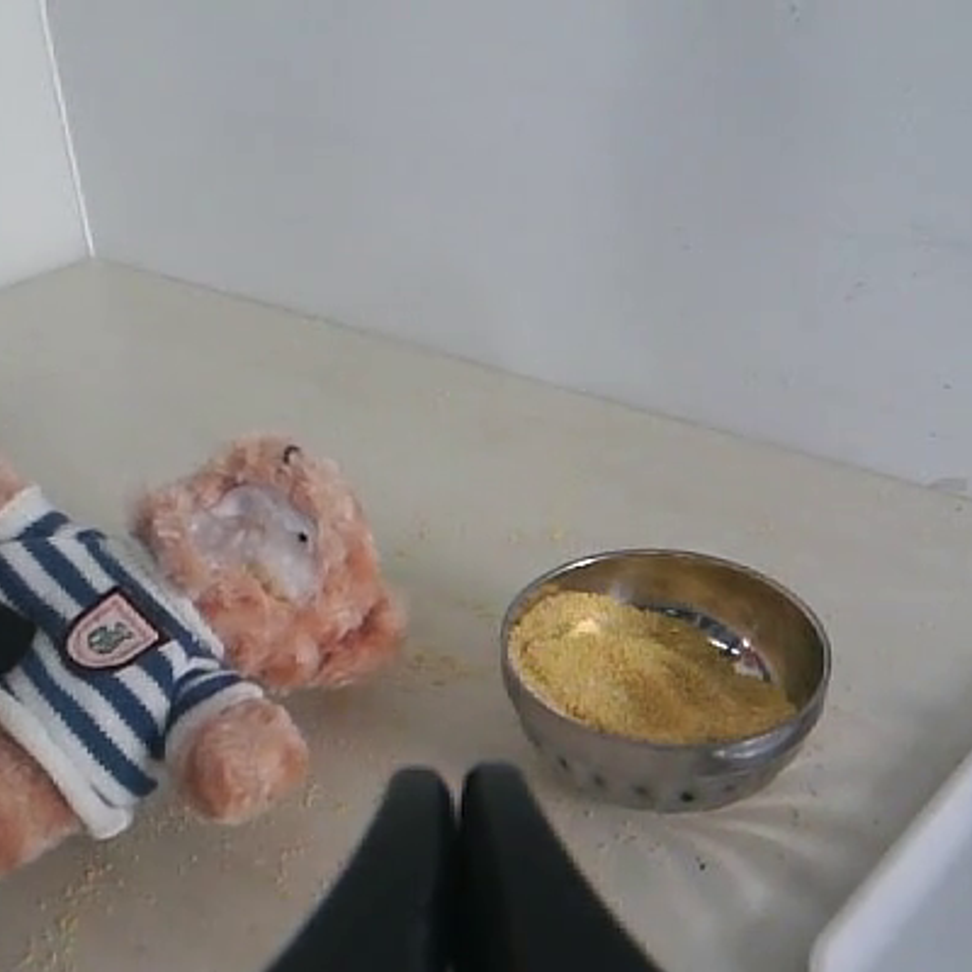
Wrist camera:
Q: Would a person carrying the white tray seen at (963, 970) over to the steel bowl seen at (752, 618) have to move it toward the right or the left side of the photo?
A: left
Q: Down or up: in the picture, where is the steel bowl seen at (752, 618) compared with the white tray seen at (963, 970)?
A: up
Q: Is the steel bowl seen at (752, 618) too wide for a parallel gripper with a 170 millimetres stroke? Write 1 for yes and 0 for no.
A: 0
